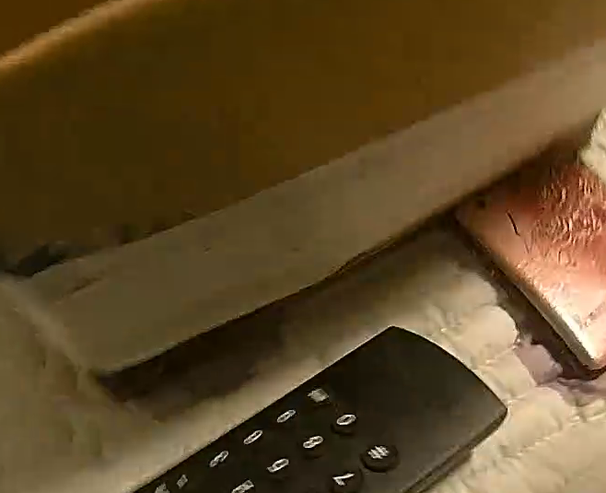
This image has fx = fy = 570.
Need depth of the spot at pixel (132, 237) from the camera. 3.9 inches
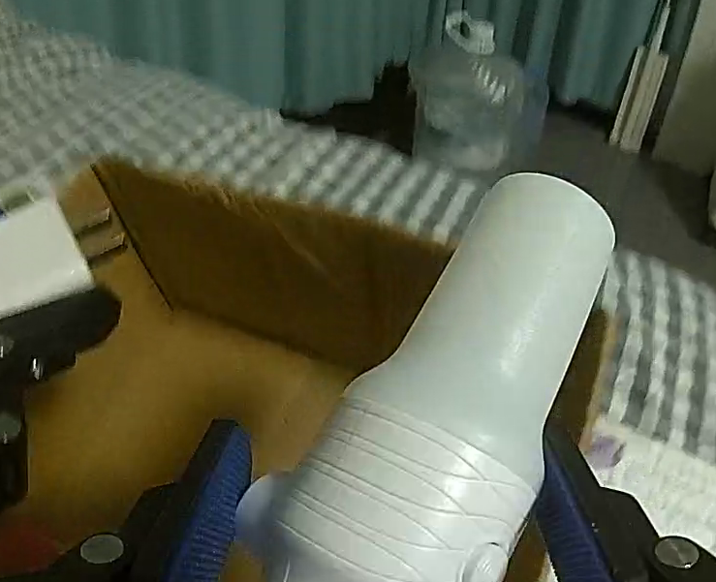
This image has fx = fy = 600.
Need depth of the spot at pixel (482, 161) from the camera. 60.1 inches
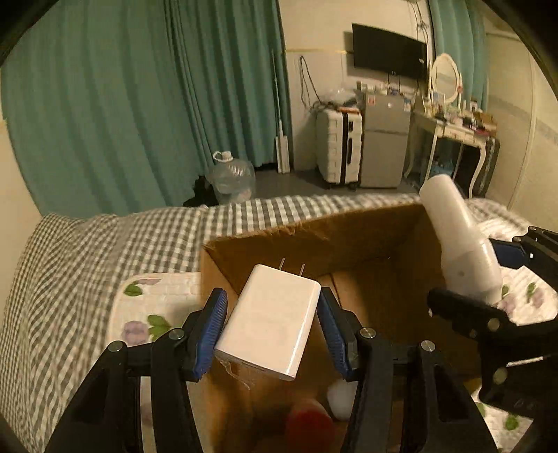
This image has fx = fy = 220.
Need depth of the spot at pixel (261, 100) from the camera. 64.6 inches
